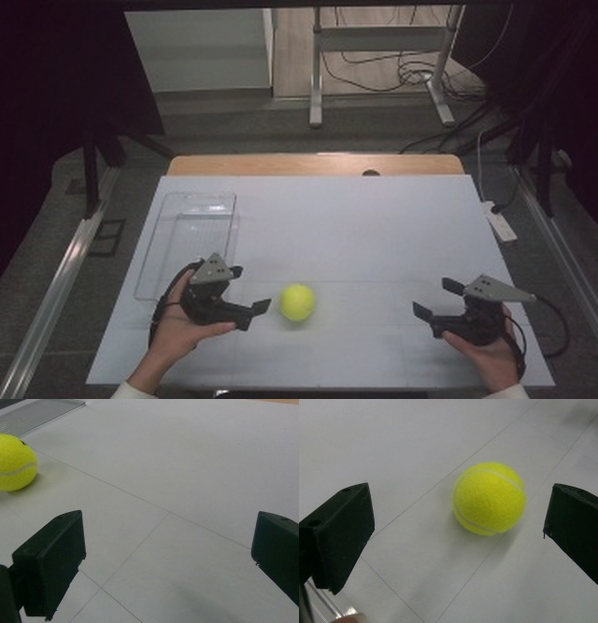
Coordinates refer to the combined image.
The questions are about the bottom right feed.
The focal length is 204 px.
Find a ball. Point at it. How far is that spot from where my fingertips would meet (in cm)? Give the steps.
Where the fingertips would meet: pixel (455, 502), depth ≈ 10.8 cm
Ball: pixel (489, 498), depth ≈ 15.9 cm
Ahead = object depth - fingertip depth = 15.9 - 10.8 = 5.1 cm
Right of the fingertips ≈ 2.8 cm
Down from the fingertips ≈ -0.5 cm
Distance = √(ahead² + right² + down²) = √(5.1² + 2.8² + (-0.5)²) = 5.8 cm
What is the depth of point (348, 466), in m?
0.23
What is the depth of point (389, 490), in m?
0.22
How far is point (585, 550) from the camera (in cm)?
7.5
